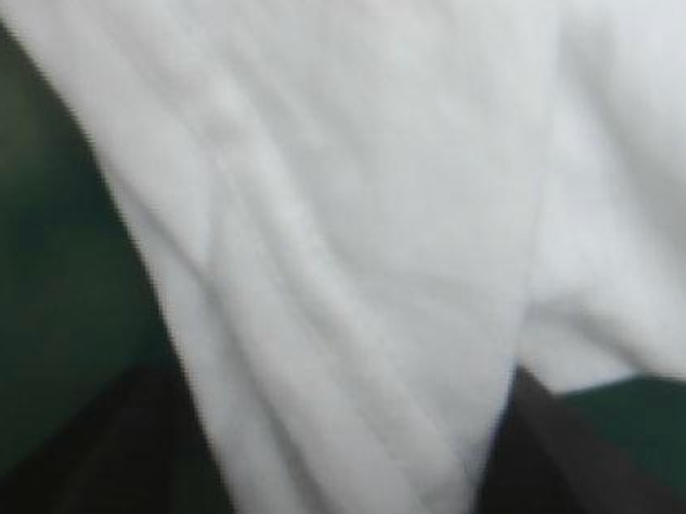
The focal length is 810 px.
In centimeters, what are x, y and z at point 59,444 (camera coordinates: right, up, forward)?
(-3.2, -2.1, 9.2)

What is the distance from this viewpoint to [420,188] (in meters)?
0.10

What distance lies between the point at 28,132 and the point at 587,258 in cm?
7.6

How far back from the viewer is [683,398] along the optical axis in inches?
4.88

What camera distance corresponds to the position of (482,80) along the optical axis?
3.84 inches

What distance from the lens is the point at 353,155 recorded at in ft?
0.33

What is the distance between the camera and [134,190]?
102 mm

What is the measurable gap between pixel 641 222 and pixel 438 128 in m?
0.03

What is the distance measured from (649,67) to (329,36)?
40 mm

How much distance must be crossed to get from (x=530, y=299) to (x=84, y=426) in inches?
2.29

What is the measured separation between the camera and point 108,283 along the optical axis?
0.12 metres

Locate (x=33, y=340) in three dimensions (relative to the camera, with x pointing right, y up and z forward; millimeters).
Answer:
(-46, -12, 121)

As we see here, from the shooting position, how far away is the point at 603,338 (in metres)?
0.12

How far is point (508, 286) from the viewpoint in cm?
10.3

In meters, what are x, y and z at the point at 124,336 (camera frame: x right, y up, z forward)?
(-0.032, -0.012, 0.120)

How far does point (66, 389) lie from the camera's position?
12.4 cm
